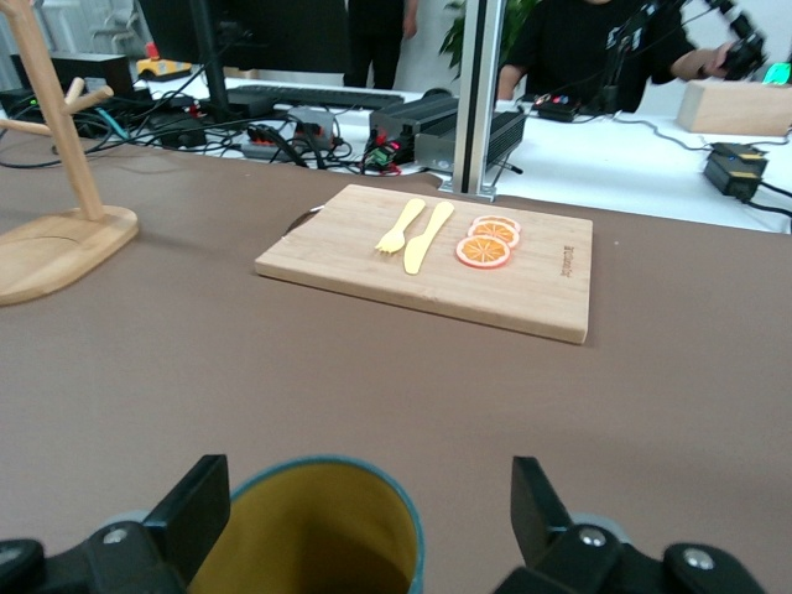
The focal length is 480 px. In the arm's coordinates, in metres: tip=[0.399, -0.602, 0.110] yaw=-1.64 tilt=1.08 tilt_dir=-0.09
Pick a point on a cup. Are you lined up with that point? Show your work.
Cup: at (324, 536)
Spot straight below the gripper: (371, 522)
Error right in the image: about -0.020 m
Error up in the image: about 0.008 m (measured in the arm's xy plane; from this camera angle, the point appears below the landing spot)
Image right, in the arm's axes = (cos(yaw), sin(yaw)) = (cos(-1.64), sin(-1.64)) = (-0.069, -0.998)
Image up, in the arm's axes = (-sin(yaw), cos(yaw)) = (0.998, -0.069)
Move = error right * image right + error up * image up = -0.020 * (-0.069, -0.998) + 0.008 * (0.998, -0.069) = (0.009, 0.019) m
Target = tip + move = (0.399, -0.602) + (0.009, 0.019) = (0.408, -0.583) m
Length of the move = sqrt(0.009^2 + 0.019^2) = 0.021 m
Lined up (within 0.02 m)? 0.021 >= 0.02, so no
